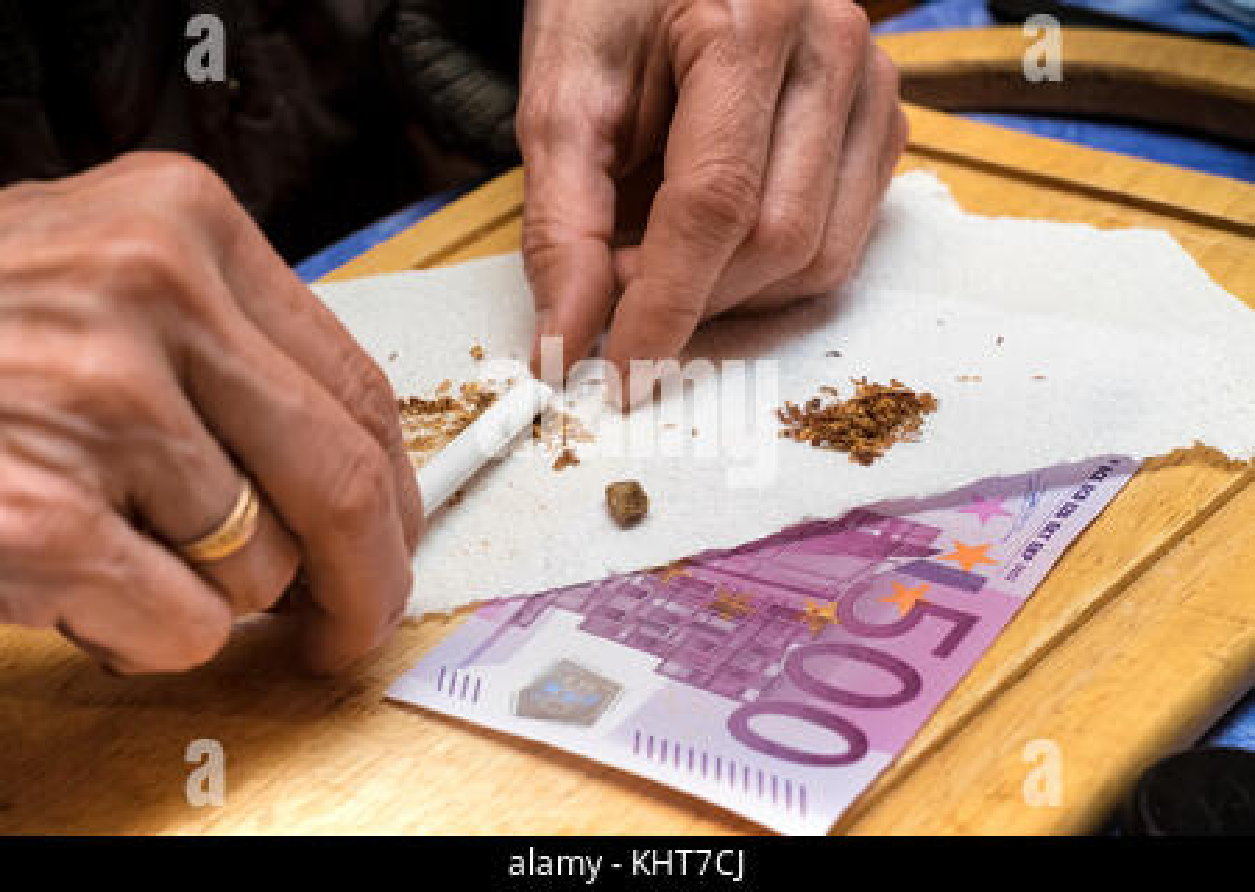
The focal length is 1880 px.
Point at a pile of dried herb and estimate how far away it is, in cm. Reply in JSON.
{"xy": [857, 419], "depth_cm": 43.4}
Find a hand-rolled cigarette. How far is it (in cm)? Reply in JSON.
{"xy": [481, 441], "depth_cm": 42.8}
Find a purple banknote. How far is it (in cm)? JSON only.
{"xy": [773, 648], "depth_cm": 37.7}
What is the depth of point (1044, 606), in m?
0.379
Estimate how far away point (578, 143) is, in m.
0.475
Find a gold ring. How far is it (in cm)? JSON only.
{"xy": [227, 531], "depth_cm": 33.5}
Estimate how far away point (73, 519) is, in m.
0.319
